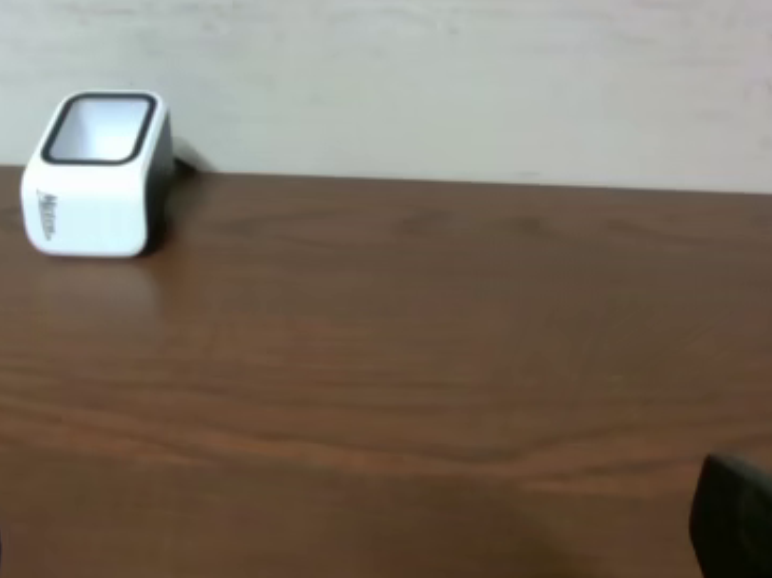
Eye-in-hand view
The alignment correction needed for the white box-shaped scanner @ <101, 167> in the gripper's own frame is 15.7 centimetres to the left and 5.5 centimetres down.
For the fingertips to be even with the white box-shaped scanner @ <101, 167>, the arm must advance 38.6 centimetres.
